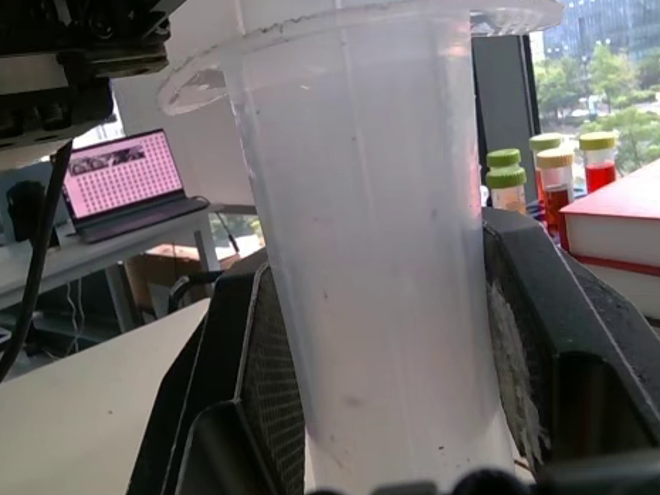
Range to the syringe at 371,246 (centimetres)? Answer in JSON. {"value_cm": 7.4}
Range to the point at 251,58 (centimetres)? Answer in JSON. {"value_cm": 7.0}
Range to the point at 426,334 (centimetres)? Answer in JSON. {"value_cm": 7.8}
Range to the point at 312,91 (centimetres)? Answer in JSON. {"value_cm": 6.9}
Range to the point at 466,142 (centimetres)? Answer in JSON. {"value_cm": 7.6}
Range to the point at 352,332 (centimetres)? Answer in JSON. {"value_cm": 7.9}
